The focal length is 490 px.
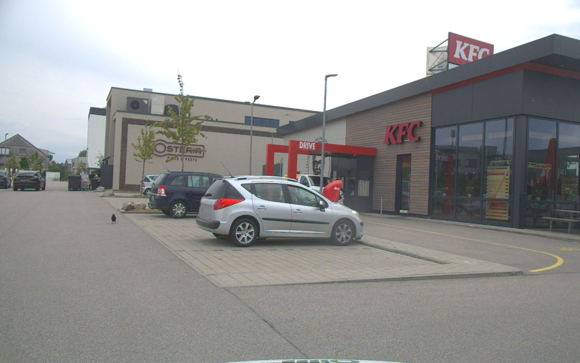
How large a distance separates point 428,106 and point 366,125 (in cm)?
547

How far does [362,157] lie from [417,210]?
4.65 metres

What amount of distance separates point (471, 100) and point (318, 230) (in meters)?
12.3

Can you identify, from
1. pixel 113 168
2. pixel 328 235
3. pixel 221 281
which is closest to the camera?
pixel 221 281

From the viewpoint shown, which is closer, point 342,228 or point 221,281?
point 221,281

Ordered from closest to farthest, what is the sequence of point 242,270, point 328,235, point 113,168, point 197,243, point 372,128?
point 242,270 < point 197,243 < point 328,235 < point 372,128 < point 113,168

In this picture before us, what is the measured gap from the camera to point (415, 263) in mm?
9452

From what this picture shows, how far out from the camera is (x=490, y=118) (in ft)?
65.0

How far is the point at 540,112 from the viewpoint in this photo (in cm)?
1863

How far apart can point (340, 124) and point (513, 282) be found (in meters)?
23.6

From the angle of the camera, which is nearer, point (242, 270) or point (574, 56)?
point (242, 270)

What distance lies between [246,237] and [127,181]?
3680 cm

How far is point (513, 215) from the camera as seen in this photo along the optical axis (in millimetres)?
18549

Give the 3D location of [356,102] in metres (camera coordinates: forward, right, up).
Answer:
(28.41, 3.59, 4.23)

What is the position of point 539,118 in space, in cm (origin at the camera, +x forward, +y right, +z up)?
(1874, 942, 220)

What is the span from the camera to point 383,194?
26.2 meters

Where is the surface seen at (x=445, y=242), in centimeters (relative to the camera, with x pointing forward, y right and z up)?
(1311, 404, -165)

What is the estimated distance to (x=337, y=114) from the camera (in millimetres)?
30662

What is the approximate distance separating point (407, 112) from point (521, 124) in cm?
696

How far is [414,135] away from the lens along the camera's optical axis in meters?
23.9

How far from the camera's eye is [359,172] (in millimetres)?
28506

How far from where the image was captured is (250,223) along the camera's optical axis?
35.3ft

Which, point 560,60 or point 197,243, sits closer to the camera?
point 197,243
